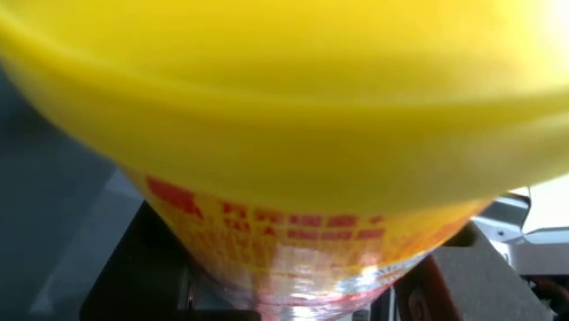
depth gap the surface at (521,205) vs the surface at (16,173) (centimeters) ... 23.2
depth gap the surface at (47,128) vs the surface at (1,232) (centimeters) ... 4.3
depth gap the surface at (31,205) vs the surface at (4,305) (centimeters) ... 3.0
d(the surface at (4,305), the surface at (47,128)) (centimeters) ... 11.9
